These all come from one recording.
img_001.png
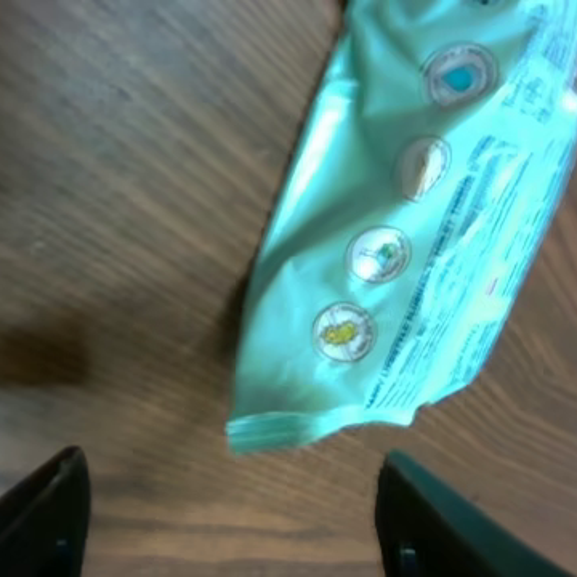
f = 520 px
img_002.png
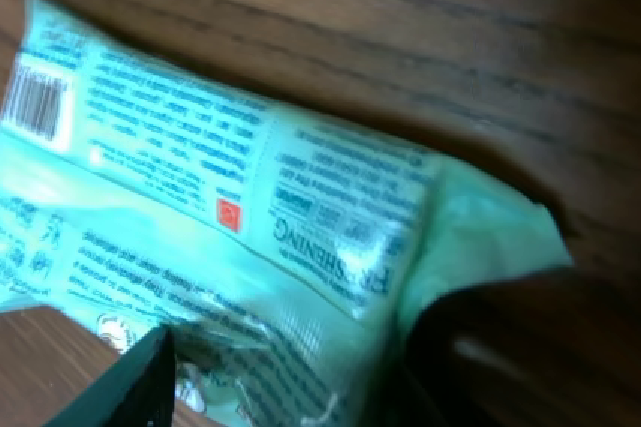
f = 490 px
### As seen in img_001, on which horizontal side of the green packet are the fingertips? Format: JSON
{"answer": "left"}

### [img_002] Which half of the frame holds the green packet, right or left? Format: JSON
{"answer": "left"}

